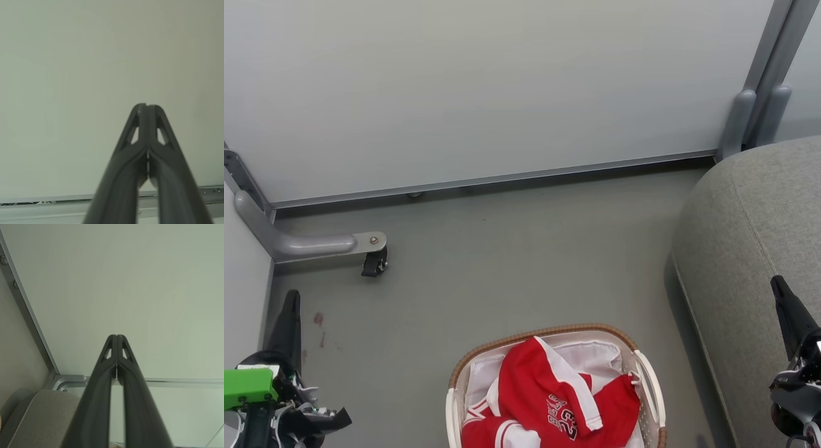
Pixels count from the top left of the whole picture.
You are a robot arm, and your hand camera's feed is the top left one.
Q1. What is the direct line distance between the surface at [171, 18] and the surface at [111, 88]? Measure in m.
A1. 0.245 metres.

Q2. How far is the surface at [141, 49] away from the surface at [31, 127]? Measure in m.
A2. 0.387 metres.

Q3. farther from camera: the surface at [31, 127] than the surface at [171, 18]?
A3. Yes.

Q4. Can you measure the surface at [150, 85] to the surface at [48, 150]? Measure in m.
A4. 0.372 metres.

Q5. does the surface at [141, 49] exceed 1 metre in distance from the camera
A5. No.

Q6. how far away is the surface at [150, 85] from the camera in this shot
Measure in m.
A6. 0.693 metres.

